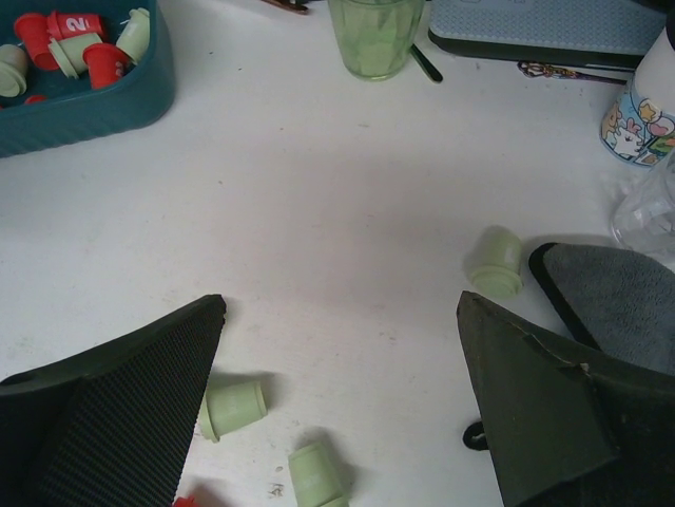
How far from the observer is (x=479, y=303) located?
0.129 m

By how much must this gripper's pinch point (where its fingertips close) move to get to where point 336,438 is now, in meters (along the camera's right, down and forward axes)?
(0.003, 0.107, 0.134)

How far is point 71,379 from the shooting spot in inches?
2.96

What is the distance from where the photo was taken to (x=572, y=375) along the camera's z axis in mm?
76

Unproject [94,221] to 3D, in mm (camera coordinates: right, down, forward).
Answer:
(-210, -30, 351)

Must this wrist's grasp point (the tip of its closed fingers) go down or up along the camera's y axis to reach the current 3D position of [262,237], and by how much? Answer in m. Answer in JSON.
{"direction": "up", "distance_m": 0.033}

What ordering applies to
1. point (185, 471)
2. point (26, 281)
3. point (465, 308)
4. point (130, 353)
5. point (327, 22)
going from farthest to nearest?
point (327, 22) > point (26, 281) > point (185, 471) > point (465, 308) > point (130, 353)

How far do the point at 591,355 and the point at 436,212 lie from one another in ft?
0.834

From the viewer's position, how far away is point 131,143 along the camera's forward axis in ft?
1.231

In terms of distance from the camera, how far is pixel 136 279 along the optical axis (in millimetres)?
331

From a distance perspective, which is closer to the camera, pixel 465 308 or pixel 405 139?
pixel 465 308

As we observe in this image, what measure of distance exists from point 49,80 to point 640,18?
0.530 m

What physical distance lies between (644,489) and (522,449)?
0.037 meters

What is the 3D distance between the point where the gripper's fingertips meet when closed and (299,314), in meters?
0.168

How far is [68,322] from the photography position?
323 mm

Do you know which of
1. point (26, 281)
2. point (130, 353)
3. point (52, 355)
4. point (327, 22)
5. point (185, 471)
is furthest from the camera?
point (327, 22)

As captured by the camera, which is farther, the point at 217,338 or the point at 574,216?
the point at 574,216

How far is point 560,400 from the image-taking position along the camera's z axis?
7.9 cm

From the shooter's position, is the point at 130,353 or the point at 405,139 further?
the point at 405,139

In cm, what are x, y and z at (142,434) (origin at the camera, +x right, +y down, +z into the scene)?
(-4.5, 4.1, 9.3)

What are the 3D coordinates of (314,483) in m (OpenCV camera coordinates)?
(-0.016, 0.138, 0.250)

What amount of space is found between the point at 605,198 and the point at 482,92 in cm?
13.8

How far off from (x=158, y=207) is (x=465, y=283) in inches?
10.23

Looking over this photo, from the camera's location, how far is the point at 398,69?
1.232 feet

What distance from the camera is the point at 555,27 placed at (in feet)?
1.085

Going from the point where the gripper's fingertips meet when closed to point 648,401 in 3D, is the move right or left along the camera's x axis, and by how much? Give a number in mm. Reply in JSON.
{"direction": "right", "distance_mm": 48}

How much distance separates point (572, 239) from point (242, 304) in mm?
261
